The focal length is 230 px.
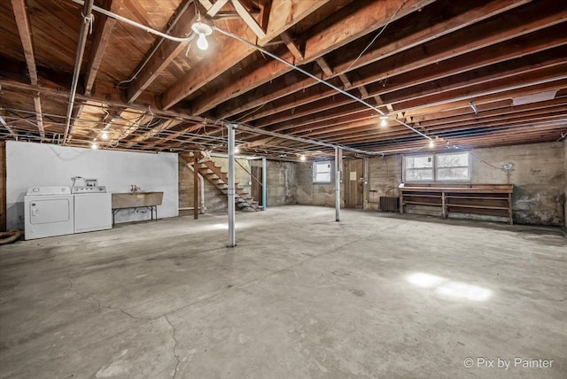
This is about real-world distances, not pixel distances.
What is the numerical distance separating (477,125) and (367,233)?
2.99m

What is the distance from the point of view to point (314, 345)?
162cm

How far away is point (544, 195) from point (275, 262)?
7636 millimetres

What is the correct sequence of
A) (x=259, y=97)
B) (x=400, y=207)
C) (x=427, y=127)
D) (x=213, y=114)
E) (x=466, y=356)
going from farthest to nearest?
(x=400, y=207), (x=427, y=127), (x=213, y=114), (x=259, y=97), (x=466, y=356)

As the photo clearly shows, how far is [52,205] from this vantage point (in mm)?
5113

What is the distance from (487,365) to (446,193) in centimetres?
726

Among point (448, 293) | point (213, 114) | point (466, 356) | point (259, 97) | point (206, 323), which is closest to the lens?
point (466, 356)

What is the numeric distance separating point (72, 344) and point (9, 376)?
304mm

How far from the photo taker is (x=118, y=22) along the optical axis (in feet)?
5.98

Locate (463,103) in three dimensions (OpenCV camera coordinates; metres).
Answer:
(2.63, -1.26, 3.41)

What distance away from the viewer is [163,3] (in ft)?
5.31

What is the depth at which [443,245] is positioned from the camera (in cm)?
417

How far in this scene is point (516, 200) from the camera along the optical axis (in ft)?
21.5

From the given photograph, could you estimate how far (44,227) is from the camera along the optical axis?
5035mm

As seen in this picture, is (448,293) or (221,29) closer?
(221,29)

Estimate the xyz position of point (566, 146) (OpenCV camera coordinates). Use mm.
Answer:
(6694, -1016, 5527)

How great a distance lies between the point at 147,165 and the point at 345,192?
7.81 meters

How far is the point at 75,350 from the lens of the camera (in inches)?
63.0

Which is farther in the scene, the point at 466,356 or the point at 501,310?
the point at 501,310

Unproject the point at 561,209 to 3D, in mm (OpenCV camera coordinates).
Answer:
(7167, 514, 6031)

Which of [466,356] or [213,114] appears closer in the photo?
[466,356]

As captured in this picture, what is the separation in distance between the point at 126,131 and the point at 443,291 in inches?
236

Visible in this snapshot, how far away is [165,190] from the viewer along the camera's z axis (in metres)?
7.85
